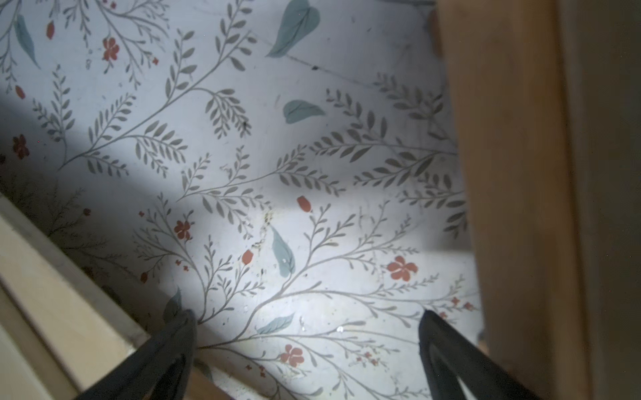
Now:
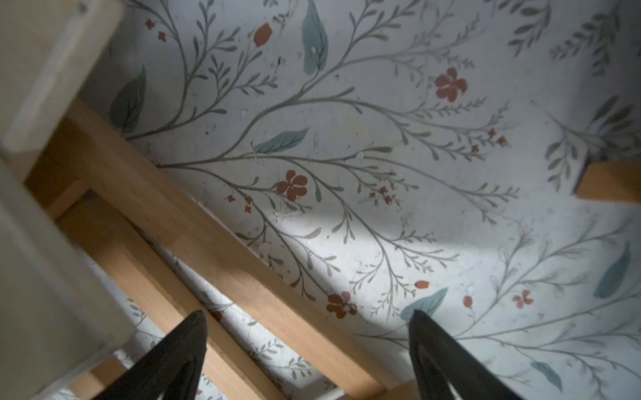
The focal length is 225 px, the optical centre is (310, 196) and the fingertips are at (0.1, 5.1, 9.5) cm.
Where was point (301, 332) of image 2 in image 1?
out of view
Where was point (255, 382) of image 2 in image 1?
out of view
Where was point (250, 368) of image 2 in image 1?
out of view
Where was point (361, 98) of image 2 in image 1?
[328, 288]
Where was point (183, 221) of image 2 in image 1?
out of view
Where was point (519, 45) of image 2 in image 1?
[455, 229]
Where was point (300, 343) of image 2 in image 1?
out of view
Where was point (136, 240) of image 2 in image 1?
out of view
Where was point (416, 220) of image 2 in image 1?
[405, 378]
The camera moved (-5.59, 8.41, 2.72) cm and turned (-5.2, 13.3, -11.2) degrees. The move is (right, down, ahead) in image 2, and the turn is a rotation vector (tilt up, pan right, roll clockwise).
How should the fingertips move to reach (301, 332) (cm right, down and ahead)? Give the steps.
Match in image 1: out of view, so can't triangulate
Estimated depth ≈ 11.3 cm
Right of the camera ≈ -0.5 cm
Down from the camera ≈ 6.4 cm
From the fingertips = (right, down, depth) - fingertips = (-0.5, 6.4, 11.3) - (0.1, 5.1, 9.5) = (-0.6, 1.3, 1.8) cm
Between the fingers? no
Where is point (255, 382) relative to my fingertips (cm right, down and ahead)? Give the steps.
Match in image 1: out of view, so can't triangulate
Estimated depth ≈ 14.0 cm
Right of the camera ≈ -3.5 cm
Down from the camera ≈ 10.8 cm
From the fingertips = (right, down, depth) - fingertips = (-3.5, 10.8, 14.0) - (0.1, 5.1, 9.5) = (-3.6, 5.7, 4.5) cm
Between the fingers? no
